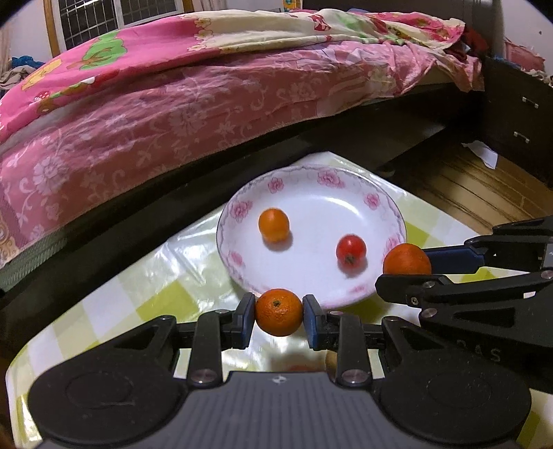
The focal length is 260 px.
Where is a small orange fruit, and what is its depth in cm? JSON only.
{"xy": [274, 225], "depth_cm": 25.3}
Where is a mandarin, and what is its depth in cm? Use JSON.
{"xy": [278, 313], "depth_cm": 13.8}
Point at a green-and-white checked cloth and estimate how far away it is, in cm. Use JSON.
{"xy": [152, 276], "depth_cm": 25.2}
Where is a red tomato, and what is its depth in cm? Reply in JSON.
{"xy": [351, 249], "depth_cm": 22.3}
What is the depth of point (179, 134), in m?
0.251
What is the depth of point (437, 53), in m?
0.503
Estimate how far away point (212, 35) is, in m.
0.275
